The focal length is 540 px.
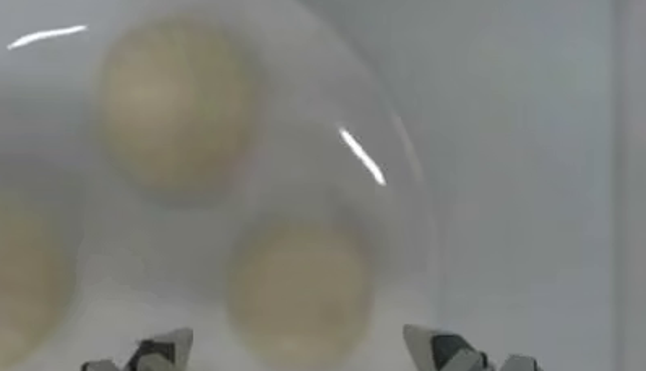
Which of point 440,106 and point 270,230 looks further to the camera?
point 440,106

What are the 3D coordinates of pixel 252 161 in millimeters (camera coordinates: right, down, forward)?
(-39, -13, 293)

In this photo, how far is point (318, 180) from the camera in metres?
0.309

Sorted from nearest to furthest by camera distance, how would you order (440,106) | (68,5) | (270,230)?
(68,5), (270,230), (440,106)

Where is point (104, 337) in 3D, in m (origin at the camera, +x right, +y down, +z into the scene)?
(-0.108, 0.075, 0.254)

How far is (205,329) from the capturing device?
0.905 feet

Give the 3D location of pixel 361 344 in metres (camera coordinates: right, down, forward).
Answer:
(0.022, 0.094, 0.316)

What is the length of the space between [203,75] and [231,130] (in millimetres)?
32

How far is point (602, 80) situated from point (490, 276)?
0.596 ft

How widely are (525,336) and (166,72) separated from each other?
293 mm

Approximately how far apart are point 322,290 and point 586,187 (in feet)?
0.754

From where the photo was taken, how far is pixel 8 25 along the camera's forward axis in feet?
0.783

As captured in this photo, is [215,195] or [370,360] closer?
[215,195]

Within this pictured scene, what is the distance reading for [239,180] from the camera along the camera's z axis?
0.951 ft

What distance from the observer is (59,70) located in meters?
0.252

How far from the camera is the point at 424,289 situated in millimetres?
340

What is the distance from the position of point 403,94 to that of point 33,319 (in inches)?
9.73

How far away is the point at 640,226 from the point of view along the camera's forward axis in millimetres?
399

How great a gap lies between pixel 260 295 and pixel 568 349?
0.243m

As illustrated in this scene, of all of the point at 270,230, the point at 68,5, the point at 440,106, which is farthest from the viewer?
the point at 440,106

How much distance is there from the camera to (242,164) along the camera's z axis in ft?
0.954

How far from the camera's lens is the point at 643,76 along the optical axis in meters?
0.408

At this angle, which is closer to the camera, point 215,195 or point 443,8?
point 215,195
